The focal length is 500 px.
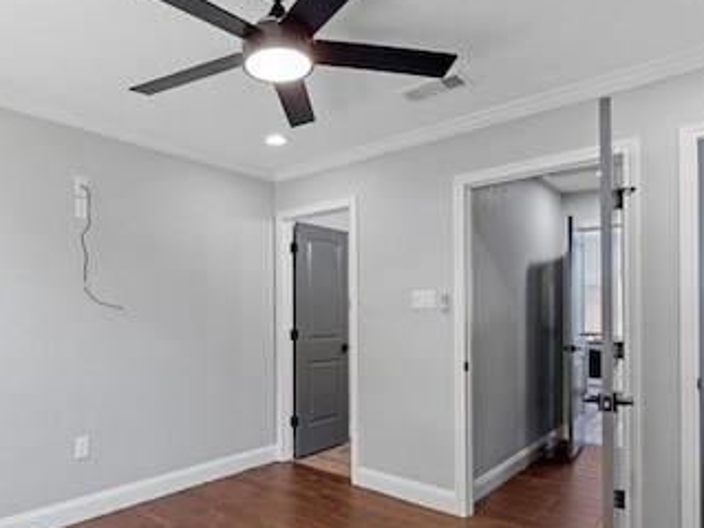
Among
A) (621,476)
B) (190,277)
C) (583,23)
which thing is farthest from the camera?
(190,277)

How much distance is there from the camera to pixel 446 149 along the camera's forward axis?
141 inches

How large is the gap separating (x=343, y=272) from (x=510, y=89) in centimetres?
257

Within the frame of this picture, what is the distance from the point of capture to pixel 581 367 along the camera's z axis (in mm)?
5441

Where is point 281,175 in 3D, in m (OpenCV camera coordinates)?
(-0.68, -0.75, 4.49)

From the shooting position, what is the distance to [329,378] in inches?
191

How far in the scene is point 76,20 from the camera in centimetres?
215

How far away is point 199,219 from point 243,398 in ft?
5.03

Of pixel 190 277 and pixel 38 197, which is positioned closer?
pixel 38 197

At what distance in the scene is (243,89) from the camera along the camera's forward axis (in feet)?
9.40

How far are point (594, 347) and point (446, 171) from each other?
3.29 meters

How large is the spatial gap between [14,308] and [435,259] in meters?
2.70

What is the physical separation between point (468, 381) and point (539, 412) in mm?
1837

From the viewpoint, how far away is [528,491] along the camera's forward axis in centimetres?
374

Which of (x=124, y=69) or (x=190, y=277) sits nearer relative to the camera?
(x=124, y=69)

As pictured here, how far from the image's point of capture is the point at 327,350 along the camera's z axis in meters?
4.82

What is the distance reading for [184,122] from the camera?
332 centimetres

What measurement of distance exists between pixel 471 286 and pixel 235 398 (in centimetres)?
209

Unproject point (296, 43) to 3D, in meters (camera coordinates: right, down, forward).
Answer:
(-0.21, -0.74, 1.79)

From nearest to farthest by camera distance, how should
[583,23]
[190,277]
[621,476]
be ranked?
[583,23] < [621,476] < [190,277]

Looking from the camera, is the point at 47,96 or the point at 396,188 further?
the point at 396,188

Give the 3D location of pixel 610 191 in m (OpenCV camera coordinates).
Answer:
(0.96, -0.26, 2.08)

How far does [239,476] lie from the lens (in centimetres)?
383
